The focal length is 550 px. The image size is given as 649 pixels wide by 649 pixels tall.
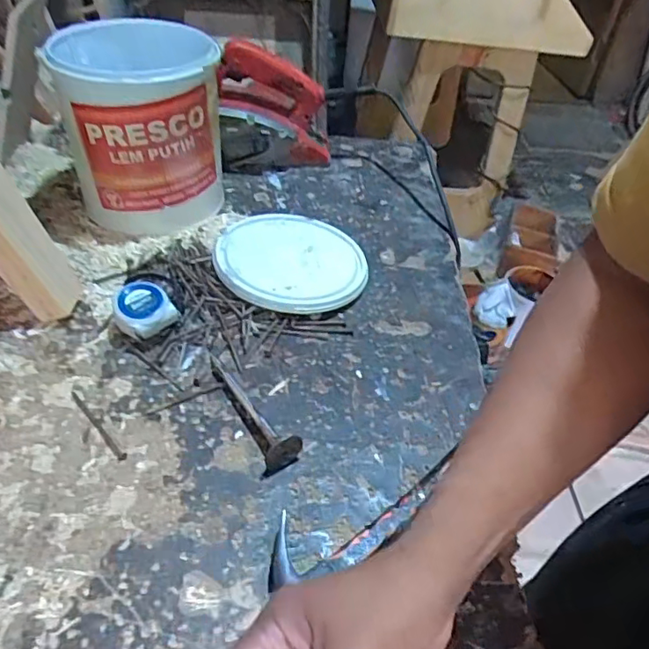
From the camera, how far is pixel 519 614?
1.300ft

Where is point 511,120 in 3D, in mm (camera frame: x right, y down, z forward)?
(582, -634, 1719)

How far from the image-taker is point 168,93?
55.3 cm

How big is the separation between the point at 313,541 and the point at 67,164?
64.0 cm

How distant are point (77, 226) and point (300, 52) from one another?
1.656 m

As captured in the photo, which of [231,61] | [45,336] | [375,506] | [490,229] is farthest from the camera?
[490,229]

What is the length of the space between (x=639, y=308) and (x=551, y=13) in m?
1.487

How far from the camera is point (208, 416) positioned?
487 mm

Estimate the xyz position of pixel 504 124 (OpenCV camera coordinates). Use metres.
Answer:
(0.556, -0.618, 1.706)

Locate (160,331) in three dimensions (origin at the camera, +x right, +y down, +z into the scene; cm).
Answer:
(-16.1, 0.7, 54.3)

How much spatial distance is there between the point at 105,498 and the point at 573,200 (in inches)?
93.45

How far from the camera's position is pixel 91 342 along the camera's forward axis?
540 millimetres

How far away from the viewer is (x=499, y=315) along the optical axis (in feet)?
5.075

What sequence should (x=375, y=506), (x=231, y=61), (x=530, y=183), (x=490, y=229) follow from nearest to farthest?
(x=375, y=506), (x=231, y=61), (x=490, y=229), (x=530, y=183)

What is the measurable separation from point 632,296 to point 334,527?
0.265 meters

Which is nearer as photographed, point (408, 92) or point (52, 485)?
point (52, 485)

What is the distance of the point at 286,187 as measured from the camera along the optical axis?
767 millimetres

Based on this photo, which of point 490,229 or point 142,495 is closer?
point 142,495

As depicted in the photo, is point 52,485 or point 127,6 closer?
point 52,485

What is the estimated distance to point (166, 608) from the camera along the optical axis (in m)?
0.378

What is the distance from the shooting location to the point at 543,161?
8.730ft

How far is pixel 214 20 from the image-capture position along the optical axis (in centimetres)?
183.5

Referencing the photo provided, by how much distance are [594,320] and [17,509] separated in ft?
1.397
